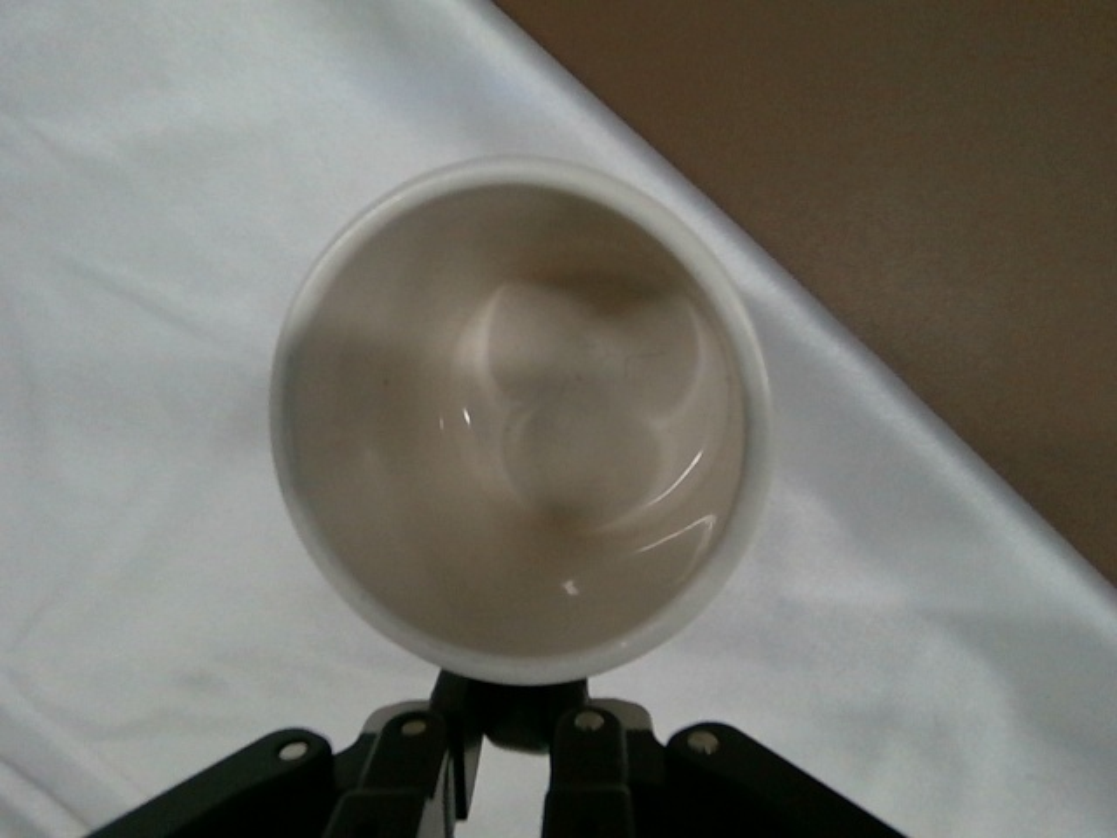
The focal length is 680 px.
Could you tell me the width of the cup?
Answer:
around 9.4 cm
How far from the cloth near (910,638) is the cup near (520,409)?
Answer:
around 19.5 cm
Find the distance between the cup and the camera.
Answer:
around 19.6 cm
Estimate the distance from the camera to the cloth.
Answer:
around 27.3 cm
